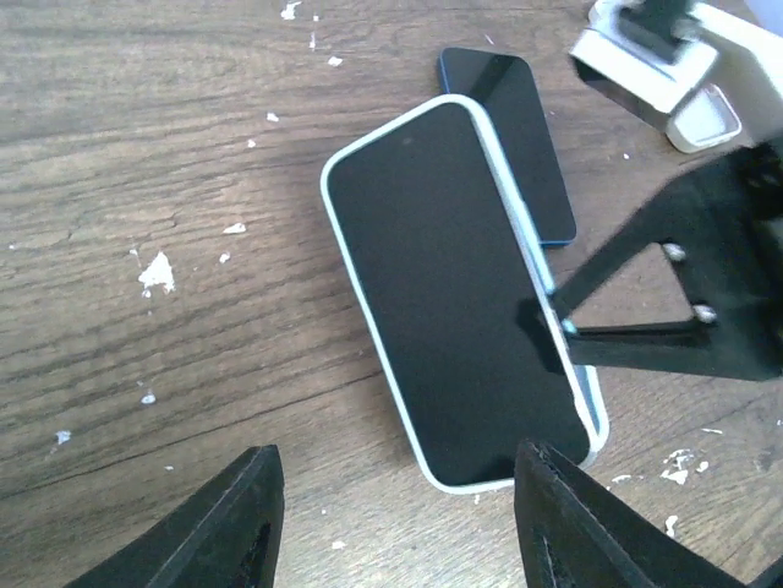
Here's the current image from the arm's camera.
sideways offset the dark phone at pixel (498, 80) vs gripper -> About 2.7 inches right.
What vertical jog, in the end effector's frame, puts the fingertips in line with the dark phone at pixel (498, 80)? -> Go 2.7 inches up.
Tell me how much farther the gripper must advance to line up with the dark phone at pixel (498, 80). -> Something like 11.4 inches.
